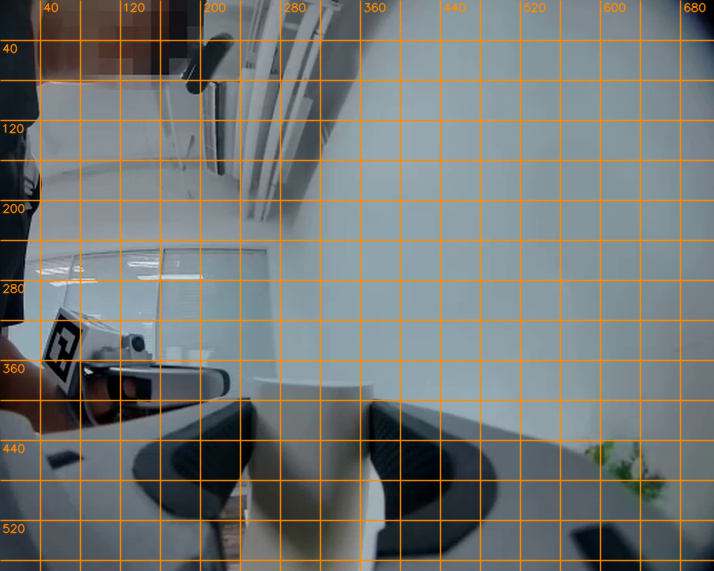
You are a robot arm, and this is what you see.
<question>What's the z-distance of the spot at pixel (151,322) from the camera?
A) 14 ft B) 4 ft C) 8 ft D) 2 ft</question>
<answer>B</answer>
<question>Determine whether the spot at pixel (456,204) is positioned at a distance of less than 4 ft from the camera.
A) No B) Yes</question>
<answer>B</answer>
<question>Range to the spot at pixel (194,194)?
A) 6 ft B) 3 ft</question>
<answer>A</answer>
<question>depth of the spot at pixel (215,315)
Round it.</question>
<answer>5 ft</answer>
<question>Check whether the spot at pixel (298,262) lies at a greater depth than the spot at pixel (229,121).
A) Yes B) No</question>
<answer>A</answer>
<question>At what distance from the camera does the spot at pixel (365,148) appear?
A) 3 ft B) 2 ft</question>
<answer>A</answer>
